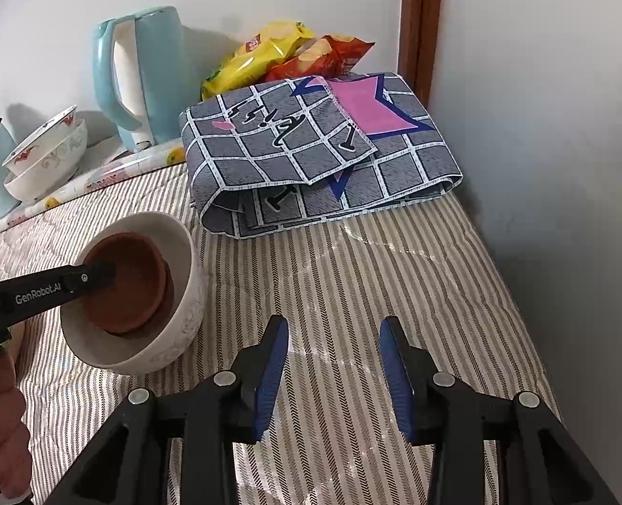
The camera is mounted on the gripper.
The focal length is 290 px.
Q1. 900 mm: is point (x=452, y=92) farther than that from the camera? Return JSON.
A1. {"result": false}

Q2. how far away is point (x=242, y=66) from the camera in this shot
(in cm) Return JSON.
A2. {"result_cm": 33.7}

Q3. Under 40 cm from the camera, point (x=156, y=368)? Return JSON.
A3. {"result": true}

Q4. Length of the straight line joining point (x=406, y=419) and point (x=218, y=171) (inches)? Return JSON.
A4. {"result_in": 8.3}

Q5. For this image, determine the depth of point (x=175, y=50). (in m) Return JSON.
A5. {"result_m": 0.286}

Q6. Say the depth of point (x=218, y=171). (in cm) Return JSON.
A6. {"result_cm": 21.8}

